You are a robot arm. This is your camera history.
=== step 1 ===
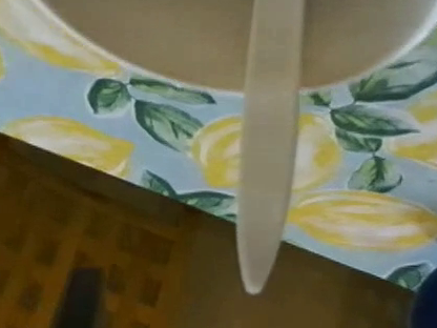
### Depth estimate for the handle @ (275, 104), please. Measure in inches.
4.8 inches.

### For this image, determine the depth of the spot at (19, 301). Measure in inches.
40.0 inches.

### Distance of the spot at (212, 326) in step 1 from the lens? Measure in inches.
49.3 inches.

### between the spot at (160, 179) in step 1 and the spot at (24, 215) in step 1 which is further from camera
The spot at (24, 215) in step 1.

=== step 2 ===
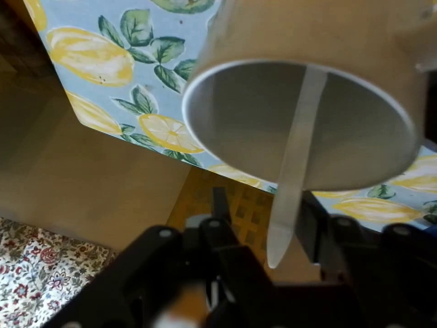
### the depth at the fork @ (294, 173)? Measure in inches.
5.6 inches.

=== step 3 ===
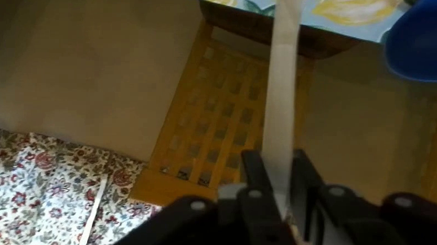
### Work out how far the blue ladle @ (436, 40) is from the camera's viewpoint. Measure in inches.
15.4 inches.

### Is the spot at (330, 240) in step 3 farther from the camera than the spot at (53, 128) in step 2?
No.

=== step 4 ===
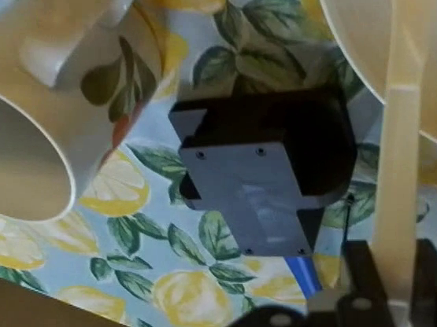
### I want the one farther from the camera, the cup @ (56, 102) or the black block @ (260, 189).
The black block.

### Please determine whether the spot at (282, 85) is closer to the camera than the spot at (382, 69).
No.

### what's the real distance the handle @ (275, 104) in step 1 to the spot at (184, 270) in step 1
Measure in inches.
39.6 inches.

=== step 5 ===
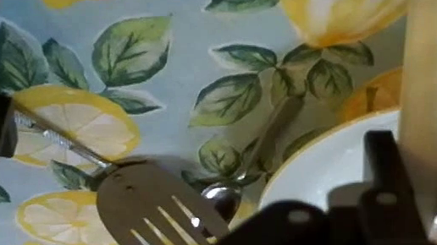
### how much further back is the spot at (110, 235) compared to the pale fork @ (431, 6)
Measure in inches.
12.4 inches.

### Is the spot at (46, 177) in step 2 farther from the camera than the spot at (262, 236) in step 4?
Yes.

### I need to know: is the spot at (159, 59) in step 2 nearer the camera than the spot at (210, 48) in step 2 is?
No.

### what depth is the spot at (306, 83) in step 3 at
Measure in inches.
45.3 inches.

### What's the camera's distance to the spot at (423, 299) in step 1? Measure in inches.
16.0 inches.

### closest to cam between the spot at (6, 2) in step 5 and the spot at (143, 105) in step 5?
The spot at (6, 2) in step 5.

